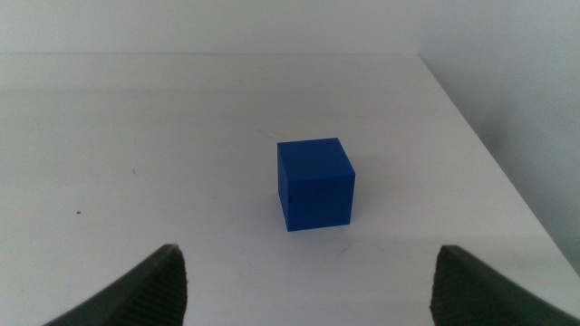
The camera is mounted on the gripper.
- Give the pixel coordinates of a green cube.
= can't see any green cube
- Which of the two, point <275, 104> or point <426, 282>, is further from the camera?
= point <275, 104>
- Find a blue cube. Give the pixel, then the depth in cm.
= <314, 184>, 28.8 centimeters
